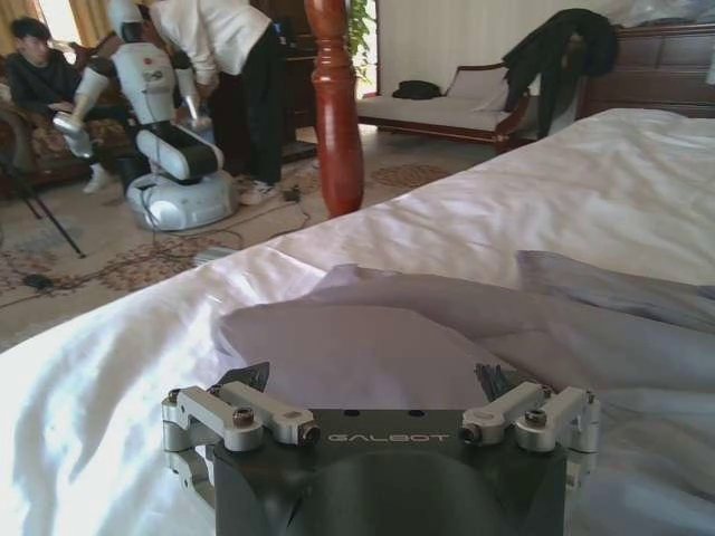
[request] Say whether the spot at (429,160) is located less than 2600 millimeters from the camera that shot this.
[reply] no
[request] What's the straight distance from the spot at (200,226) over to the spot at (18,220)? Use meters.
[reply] 1.177
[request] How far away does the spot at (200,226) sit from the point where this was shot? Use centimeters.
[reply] 238.4
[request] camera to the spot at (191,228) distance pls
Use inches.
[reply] 93.2
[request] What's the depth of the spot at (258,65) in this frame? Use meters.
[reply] 2.443
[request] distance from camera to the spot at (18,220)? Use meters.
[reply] 2.578
